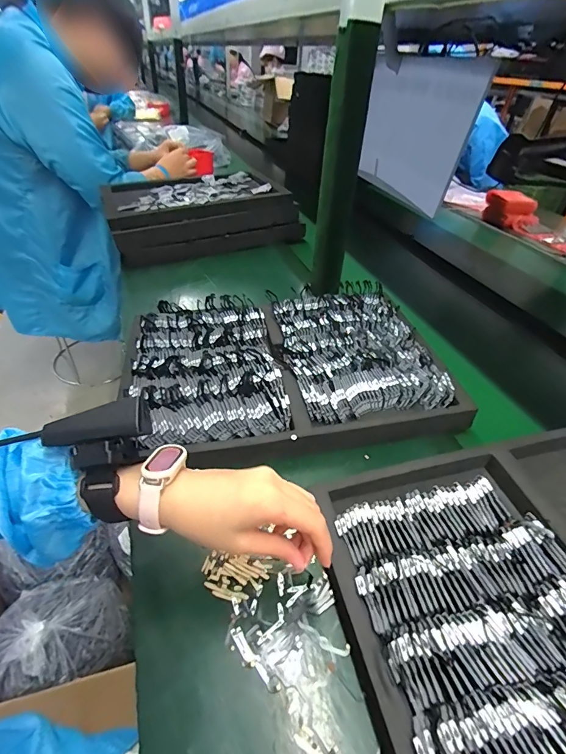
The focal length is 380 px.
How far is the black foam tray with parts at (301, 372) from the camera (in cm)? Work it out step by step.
Opposite edges: (136, 442), (472, 400)
Actual size ≈ 48.1 cm
Size in pixels = sqrt((472 - 136)^2 + (442 - 400)^2) = 339 px
Distance = focal length * actual size / size in pixels = 380 * 48.1 / 339 = 53.9 cm
